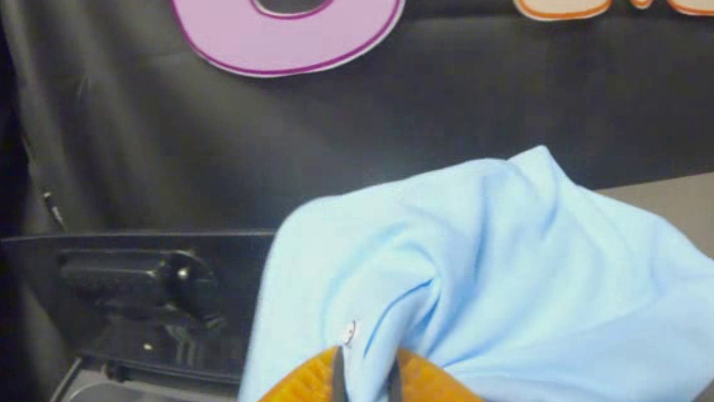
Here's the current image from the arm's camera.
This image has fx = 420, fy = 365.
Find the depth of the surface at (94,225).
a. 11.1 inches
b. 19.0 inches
b
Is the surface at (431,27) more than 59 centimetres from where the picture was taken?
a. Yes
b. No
b
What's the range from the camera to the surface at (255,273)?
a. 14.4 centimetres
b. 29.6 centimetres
b
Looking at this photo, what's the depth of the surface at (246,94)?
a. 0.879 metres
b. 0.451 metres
b
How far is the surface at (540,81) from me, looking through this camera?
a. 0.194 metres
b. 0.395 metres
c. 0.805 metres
b
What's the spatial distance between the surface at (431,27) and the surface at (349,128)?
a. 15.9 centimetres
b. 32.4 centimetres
a
